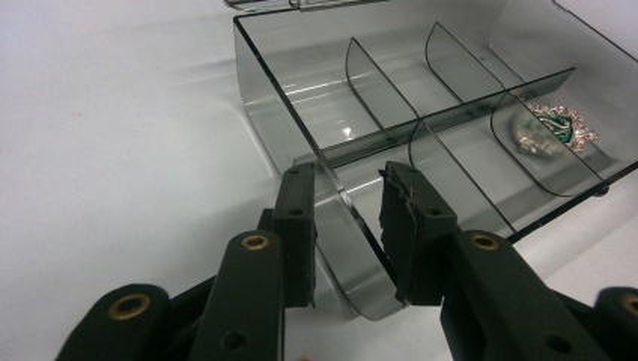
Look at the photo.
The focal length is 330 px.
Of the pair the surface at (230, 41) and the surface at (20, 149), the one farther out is the surface at (230, 41).
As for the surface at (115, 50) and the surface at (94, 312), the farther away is the surface at (115, 50).
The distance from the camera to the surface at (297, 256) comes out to 7 centimeters.
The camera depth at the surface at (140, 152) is 14 centimeters.
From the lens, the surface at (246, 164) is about 14 centimeters away.
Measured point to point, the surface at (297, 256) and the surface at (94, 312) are 4 centimeters apart.
